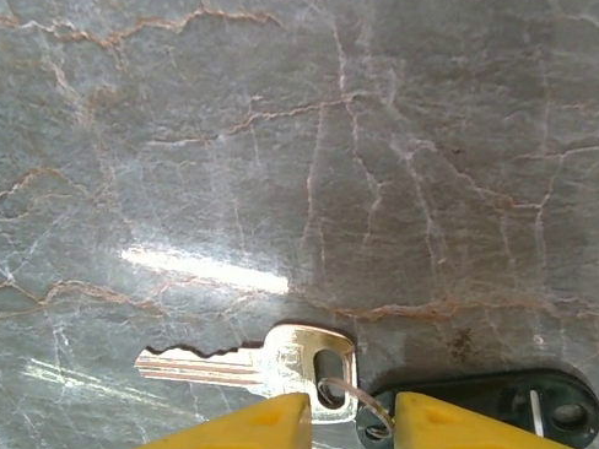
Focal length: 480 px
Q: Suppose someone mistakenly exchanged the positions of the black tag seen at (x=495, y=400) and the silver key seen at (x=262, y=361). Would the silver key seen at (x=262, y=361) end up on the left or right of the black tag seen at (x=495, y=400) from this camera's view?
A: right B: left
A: A
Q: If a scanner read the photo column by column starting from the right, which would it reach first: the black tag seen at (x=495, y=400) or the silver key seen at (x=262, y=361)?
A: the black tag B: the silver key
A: A
